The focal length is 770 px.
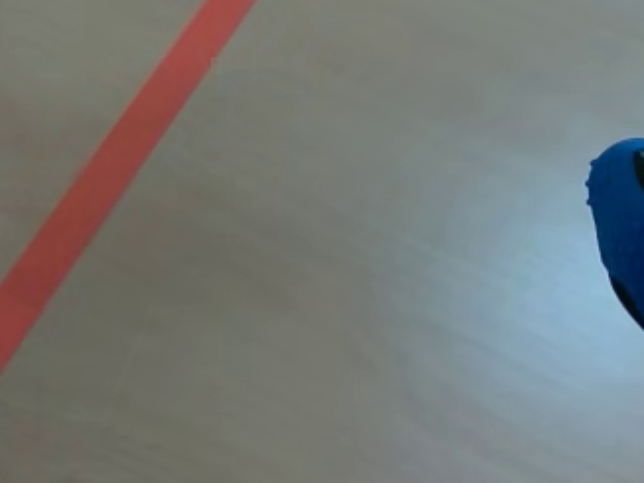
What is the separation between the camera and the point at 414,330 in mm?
281

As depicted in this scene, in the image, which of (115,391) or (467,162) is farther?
(467,162)

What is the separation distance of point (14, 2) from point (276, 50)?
0.124 metres

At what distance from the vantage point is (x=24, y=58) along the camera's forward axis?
0.332 metres

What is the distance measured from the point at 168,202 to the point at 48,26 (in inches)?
4.19

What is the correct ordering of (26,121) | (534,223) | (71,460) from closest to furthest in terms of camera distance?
(71,460)
(534,223)
(26,121)

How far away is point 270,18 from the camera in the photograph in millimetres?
333

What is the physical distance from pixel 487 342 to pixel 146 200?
0.140m

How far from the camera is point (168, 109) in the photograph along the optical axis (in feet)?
1.046

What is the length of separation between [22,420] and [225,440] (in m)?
0.071

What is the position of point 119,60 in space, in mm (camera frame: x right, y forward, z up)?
(-87, 329, 78)

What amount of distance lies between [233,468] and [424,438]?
0.212ft

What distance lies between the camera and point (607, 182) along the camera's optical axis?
0.346 ft

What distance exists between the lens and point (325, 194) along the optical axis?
0.302 m

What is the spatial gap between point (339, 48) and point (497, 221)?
3.97 inches

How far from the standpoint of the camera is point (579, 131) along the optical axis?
30.5 cm

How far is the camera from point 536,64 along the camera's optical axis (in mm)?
318

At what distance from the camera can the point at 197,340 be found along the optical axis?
0.932 ft

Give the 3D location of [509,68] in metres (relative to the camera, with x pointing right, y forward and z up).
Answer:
(0.079, 0.318, 0.073)

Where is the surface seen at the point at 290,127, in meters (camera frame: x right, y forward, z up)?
(-0.013, 0.313, 0.047)

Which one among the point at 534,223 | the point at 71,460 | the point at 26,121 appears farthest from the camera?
the point at 26,121

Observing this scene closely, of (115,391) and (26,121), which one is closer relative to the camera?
(115,391)
